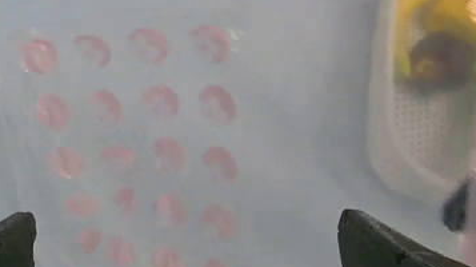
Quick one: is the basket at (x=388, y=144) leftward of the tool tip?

No

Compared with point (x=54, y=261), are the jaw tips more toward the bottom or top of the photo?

Top

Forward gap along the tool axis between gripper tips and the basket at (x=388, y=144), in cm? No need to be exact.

27 cm

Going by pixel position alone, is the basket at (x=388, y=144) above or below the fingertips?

Above

